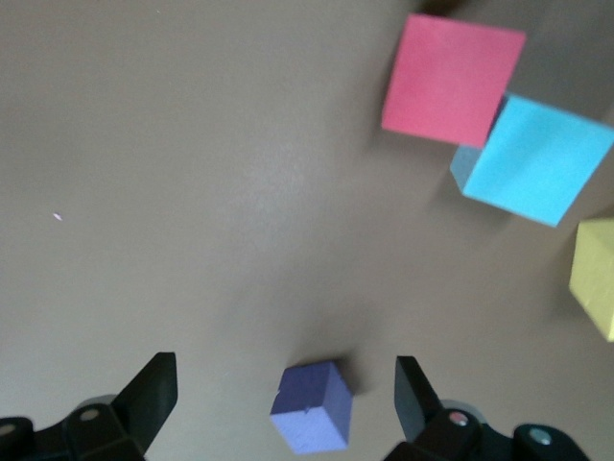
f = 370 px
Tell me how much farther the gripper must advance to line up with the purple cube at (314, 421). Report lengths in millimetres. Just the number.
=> 172
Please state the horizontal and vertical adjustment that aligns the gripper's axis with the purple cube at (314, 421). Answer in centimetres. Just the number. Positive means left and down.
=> [-1.4, 12.8]
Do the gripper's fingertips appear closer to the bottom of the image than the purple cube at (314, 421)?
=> no
